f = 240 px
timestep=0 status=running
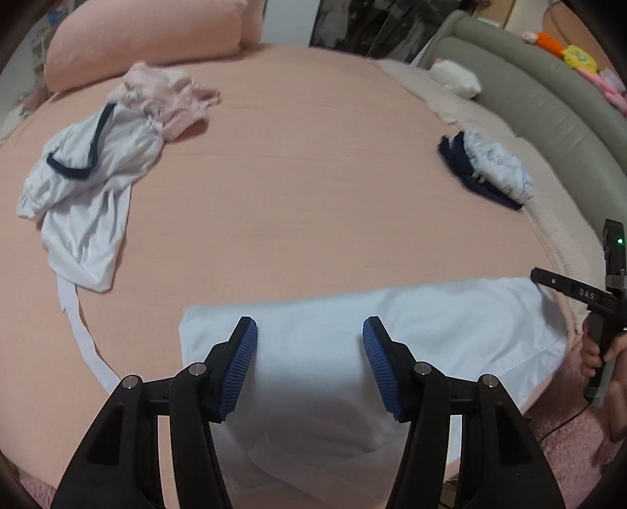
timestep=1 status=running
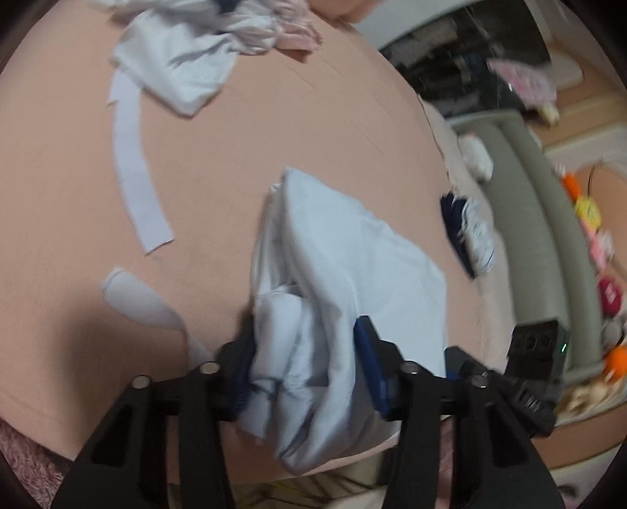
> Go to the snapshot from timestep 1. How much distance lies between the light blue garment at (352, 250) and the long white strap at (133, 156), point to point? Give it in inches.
5.0
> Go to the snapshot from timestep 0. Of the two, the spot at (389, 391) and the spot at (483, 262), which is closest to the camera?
spot at (389, 391)
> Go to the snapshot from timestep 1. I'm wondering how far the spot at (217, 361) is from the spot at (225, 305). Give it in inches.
1.3
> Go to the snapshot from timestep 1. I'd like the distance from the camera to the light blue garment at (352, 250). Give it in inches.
4.9
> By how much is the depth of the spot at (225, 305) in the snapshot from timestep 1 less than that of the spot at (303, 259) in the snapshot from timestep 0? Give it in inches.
3.4
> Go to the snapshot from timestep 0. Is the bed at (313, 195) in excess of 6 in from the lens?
yep
